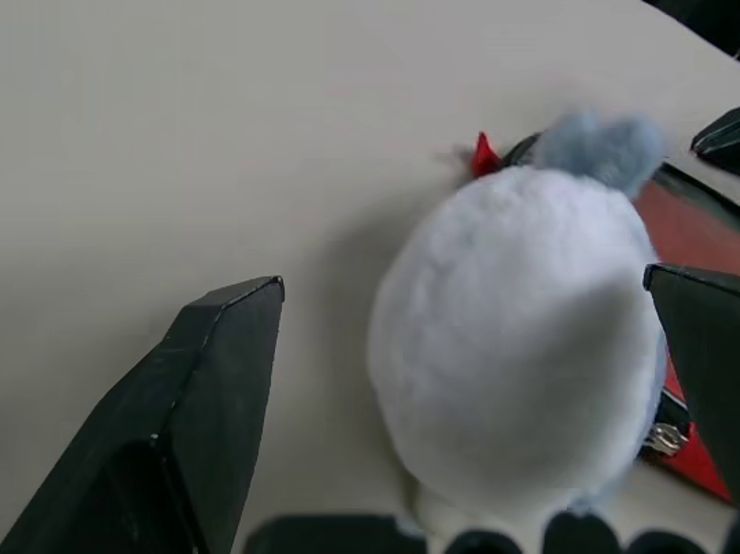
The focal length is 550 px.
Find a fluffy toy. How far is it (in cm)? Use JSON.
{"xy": [517, 351], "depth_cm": 9.8}
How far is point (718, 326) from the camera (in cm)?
8.2
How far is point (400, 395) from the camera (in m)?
0.109
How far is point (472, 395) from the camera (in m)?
0.101
